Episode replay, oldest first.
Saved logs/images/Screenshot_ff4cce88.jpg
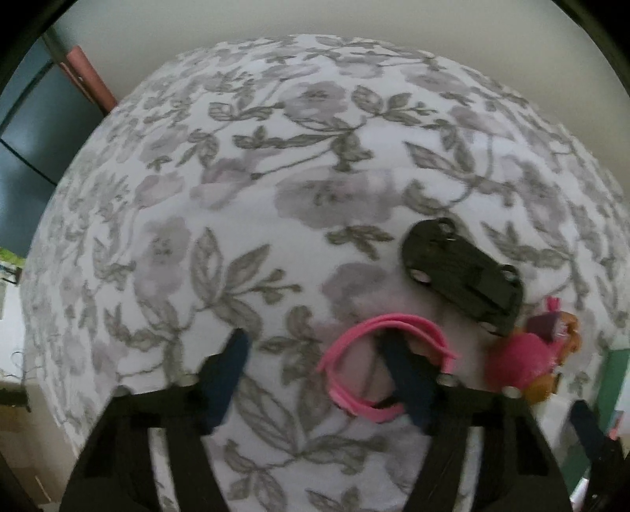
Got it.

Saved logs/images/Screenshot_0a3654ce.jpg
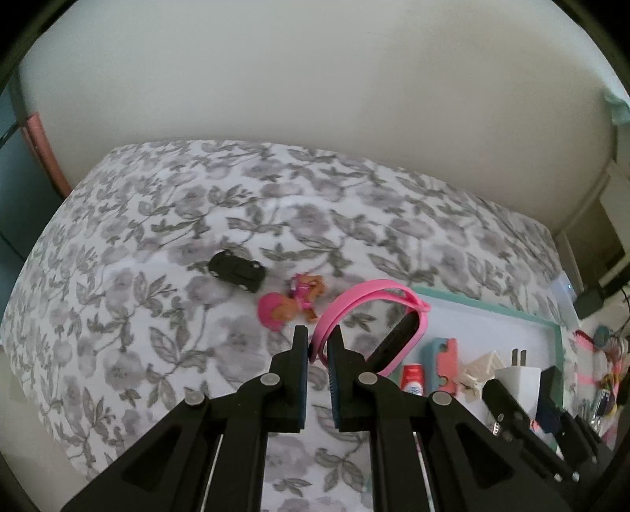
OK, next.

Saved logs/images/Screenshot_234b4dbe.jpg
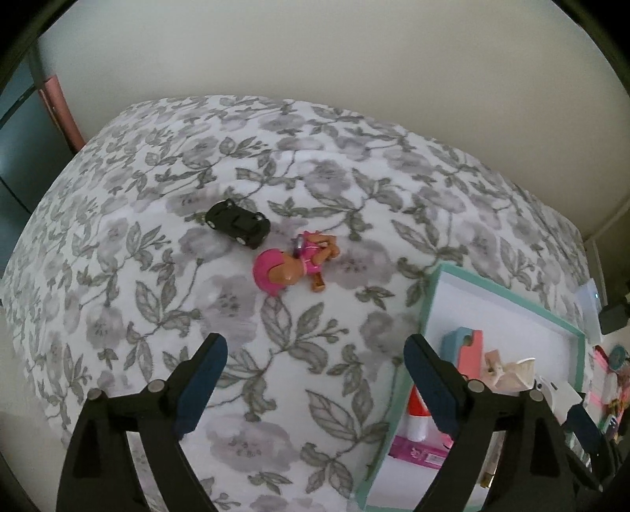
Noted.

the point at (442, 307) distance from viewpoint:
21.7 centimeters
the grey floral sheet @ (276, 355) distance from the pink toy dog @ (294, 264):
8.0 centimeters
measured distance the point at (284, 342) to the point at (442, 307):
15.7 centimeters
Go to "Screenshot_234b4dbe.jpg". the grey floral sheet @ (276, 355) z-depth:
20.0 centimeters
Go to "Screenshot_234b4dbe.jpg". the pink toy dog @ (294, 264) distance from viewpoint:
20.7 centimeters
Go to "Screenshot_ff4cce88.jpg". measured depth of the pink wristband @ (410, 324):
11.0 centimeters
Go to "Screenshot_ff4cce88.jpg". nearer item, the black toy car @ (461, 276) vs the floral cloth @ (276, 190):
The black toy car
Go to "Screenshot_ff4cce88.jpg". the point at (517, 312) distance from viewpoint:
9.0 centimeters
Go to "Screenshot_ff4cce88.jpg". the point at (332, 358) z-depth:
11.1 centimeters
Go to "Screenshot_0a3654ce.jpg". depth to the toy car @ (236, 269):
27.0 centimeters
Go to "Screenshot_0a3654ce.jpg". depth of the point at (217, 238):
31.8 centimeters
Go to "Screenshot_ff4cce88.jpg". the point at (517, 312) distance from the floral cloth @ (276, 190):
16.1 centimeters
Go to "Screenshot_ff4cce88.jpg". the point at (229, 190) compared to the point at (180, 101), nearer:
The point at (229, 190)
